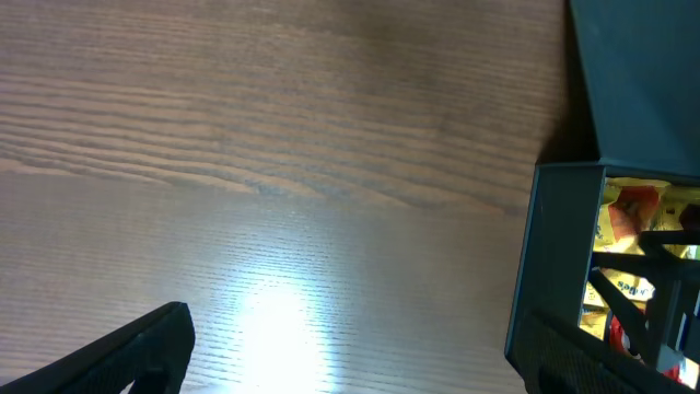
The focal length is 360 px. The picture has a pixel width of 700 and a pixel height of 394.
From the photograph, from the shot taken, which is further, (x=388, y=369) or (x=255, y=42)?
(x=388, y=369)

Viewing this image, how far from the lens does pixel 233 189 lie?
310mm

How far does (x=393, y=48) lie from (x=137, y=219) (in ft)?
0.879

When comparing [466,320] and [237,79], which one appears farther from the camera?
[466,320]

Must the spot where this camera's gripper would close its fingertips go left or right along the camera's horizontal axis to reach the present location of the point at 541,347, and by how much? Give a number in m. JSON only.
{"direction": "right", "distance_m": 0.045}

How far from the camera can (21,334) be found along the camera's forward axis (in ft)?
1.034

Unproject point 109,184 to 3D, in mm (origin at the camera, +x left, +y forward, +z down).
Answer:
(212, 307, -12)

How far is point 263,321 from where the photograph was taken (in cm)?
32.1

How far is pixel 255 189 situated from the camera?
0.311 metres

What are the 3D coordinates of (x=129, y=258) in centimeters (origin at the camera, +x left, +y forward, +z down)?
(19.8, 31.2, 5.4)

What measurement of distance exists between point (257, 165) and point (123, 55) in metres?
0.146

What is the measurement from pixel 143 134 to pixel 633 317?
1.270 feet

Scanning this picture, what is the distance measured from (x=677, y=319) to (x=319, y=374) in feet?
0.869

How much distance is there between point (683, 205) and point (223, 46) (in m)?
0.406

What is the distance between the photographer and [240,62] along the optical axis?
0.302m

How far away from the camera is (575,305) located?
0.244m

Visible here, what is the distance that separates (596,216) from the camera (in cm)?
23.7

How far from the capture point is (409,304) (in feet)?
1.060

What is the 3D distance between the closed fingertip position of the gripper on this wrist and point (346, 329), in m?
0.244

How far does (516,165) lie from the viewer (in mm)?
316

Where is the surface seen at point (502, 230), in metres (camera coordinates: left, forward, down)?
(-0.135, 0.320, 0.029)

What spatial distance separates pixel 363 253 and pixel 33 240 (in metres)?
0.291

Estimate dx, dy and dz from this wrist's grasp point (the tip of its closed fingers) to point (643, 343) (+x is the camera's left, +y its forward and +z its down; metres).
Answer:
(-0.171, 0.110, 0.051)

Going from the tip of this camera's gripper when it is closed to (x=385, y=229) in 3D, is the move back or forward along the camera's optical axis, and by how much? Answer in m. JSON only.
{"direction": "forward", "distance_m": 0.222}
